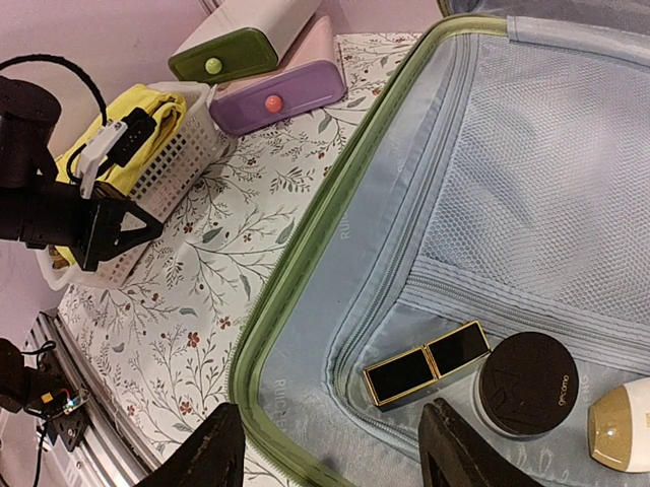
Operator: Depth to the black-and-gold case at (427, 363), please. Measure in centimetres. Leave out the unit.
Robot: 18.2
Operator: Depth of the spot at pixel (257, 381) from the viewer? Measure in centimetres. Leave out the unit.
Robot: 19.0
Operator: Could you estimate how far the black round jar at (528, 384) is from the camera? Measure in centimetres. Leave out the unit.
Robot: 16.0
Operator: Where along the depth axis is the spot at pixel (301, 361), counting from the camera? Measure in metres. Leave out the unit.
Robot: 0.195
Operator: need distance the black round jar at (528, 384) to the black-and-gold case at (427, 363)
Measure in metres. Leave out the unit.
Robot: 0.062
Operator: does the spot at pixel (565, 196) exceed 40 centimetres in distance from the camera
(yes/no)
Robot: no
